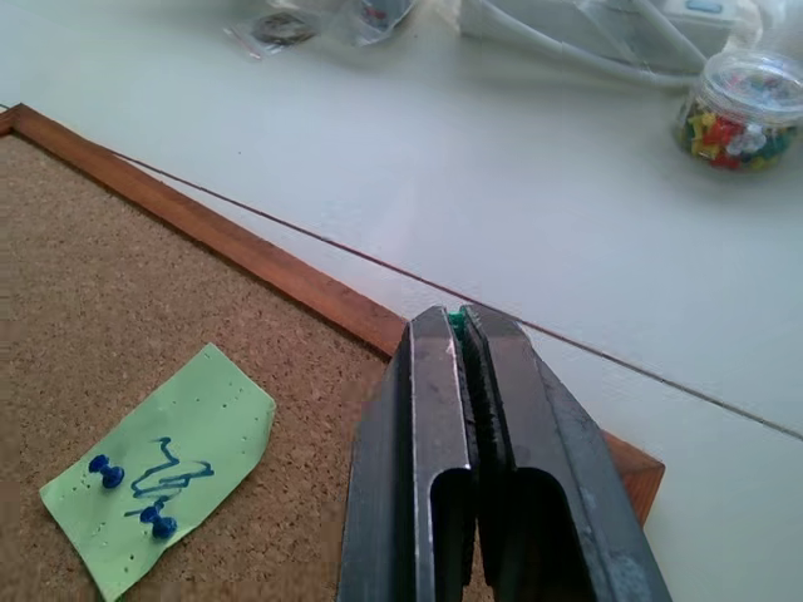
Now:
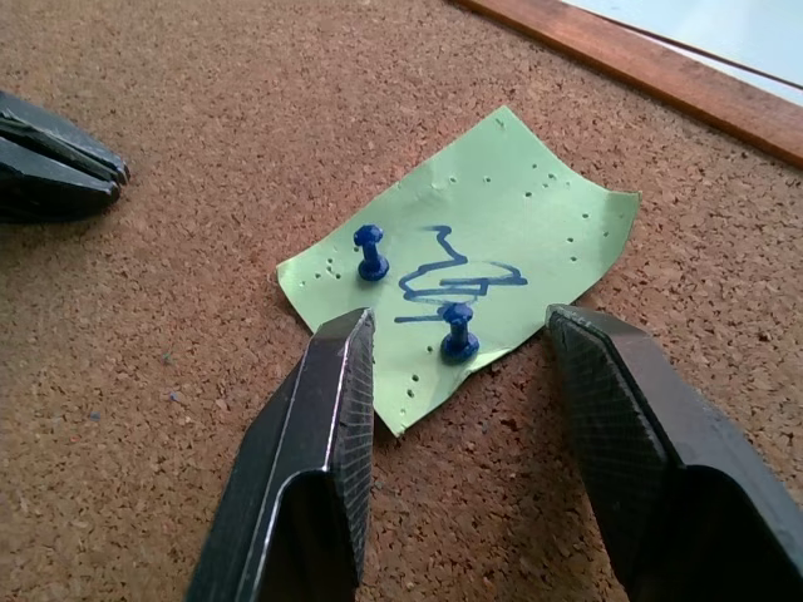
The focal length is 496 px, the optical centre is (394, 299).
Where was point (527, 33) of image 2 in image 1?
[244, 269]
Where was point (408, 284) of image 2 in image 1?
[137, 485]
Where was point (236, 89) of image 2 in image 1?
[28, 334]
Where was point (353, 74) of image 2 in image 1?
[118, 315]
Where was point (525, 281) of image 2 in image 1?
[212, 472]
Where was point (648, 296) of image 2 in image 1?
[290, 473]
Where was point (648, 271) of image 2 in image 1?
[293, 454]
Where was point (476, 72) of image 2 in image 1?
[205, 305]
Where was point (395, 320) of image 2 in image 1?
[125, 514]
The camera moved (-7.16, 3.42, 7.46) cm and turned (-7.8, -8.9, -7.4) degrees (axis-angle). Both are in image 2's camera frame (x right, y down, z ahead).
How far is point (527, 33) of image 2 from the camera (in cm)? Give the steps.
In image 1: (244, 269)
Lens distortion: small
With the camera's turn undone = (244, 269) rotated by (7.8, 8.9, 7.4) degrees = (332, 188)
Shift in x = 332 − 527 = -195 px
Pixels from centre = 332 − 394 = -62 px
Depth = (focal length × move right − pixels from centre × move ahead) ÷ shift = (496 × (-7.16) − (-62) × 7.46) ÷ (-195) = (-3551.36 − (-462.52)) ÷ (-195) = -3088.84 ÷ (-195) = 15.8 cm
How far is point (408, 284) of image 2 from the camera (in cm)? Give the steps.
In image 1: (137, 485)
Lens distortion: small
With the camera's turn undone = (137, 485) rotated by (7.8, 8.9, 7.4) degrees = (220, 376)
Shift in x = 220 − 408 = -188 px
Pixels from centre = 220 − 394 = -174 px
Depth = (focal length × move right − pixels from centre × move ahead) ÷ shift = (496 × (-7.16) − (-174) × 7.46) ÷ (-188) = (-3551.36 − (-1298.04)) ÷ (-188) = -2253.32 ÷ (-188) = 12.0 cm
